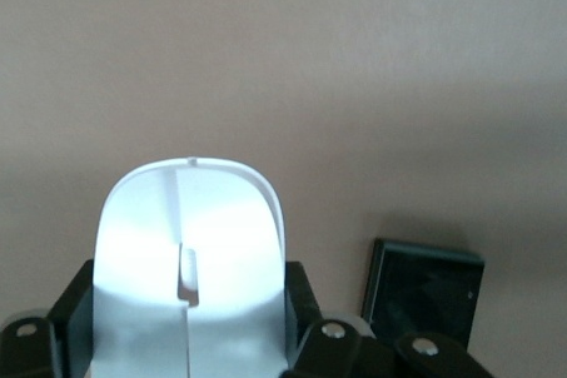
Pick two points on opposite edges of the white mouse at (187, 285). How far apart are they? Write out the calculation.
Real size ≈ 5.4 cm
Opposite edges: (94, 285), (282, 285)
Size in pixels = 282 − 94 = 188 px
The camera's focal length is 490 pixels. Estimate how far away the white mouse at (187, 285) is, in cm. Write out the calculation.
Distance from the camera = focal length × real size ÷ size in pixels = 490 × 5.4 ÷ 188 = 14.1 cm
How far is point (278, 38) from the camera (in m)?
0.326
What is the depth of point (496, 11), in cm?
33.2
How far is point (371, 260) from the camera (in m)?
0.333
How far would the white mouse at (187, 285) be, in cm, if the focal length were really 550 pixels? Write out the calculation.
Distance from the camera = focal length × real size ÷ size in pixels = 550 × 5.4 ÷ 188 = 15.8 cm
